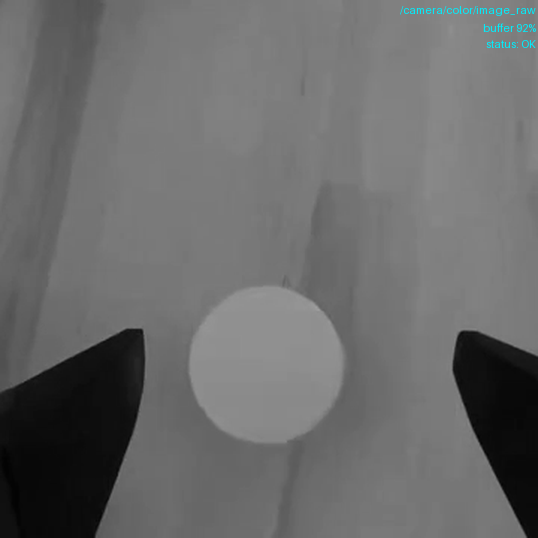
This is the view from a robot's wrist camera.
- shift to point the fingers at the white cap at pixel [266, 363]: left 0.4 inches; down 0.6 inches
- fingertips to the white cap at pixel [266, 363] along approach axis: 1.0 inches
